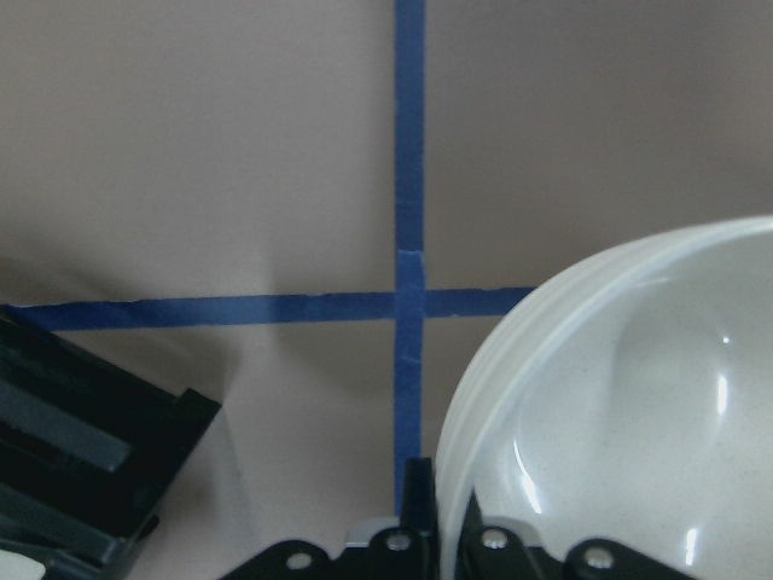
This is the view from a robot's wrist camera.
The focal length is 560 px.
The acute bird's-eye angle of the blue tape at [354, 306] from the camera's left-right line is 1 degree.
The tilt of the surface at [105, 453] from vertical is 57 degrees.
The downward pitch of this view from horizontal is 80 degrees.
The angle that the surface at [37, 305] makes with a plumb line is 90 degrees.
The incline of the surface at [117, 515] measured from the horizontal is 86 degrees.
